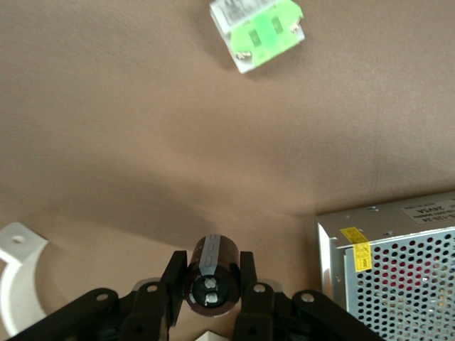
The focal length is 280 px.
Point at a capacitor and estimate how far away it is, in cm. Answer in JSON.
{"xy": [212, 283], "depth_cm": 13.9}
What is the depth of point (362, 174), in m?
0.192
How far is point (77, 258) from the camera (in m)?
0.206
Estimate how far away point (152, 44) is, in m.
0.157
